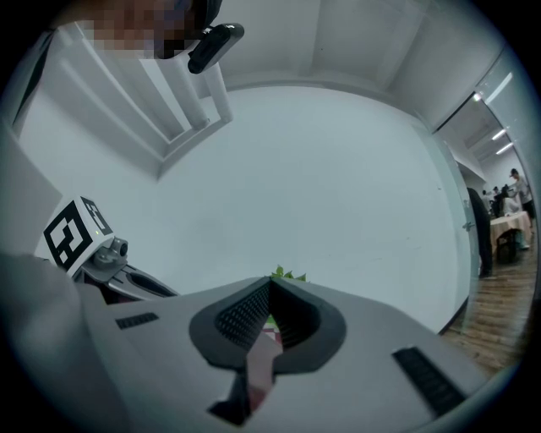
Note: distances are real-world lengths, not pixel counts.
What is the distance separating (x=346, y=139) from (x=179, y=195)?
3.458ft

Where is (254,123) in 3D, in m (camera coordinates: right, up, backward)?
(-0.100, 0.597, -0.711)

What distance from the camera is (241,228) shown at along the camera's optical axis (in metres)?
0.565

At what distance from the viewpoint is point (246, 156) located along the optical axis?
650 millimetres

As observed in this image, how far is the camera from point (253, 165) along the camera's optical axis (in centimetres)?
63.5

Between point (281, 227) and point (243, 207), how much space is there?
8.02 inches

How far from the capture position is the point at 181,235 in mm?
566

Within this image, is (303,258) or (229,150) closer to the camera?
(303,258)

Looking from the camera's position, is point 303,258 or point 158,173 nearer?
point 303,258

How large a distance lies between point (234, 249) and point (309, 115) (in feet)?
3.156

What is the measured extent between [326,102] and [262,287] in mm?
1258

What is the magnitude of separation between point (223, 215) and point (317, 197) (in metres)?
0.454

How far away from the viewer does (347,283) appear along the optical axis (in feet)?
1.576

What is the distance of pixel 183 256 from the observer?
1.782ft

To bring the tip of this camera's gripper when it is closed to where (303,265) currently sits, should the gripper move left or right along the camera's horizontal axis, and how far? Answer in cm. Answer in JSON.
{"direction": "right", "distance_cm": 15.0}

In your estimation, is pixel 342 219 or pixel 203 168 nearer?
pixel 342 219

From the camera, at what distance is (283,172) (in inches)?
24.39

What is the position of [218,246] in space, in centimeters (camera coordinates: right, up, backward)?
(-23.8, -13.8, -55.1)

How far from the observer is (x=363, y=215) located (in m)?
0.550

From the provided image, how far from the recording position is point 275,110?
74.1cm

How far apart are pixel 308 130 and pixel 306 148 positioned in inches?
6.12

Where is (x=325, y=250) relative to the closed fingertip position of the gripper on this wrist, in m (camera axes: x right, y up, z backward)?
(0.247, -0.098, -0.418)

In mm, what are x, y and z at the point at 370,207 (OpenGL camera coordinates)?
(517, 46, -557)

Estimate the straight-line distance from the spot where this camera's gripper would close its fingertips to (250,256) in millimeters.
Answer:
454

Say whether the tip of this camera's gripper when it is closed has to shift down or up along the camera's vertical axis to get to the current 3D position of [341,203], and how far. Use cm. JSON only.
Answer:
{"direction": "up", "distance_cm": 11.6}
